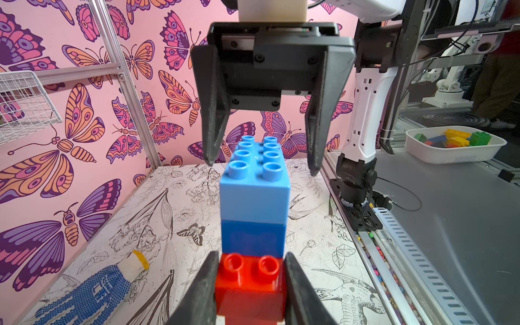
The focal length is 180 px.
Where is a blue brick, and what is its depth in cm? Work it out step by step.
Position in the image: (248, 238)
Opposite edges: (222, 236), (284, 241)
Size in the image = √((284 - 222)² + (241 - 236)²) = 62 px
Real size ≈ 3.1 cm
Depth = focal length · real size / size in the image = 180 · 3.1 / 62 = 9.0 cm
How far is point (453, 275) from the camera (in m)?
0.352
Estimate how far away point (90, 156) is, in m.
0.577
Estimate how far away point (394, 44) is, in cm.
31.3
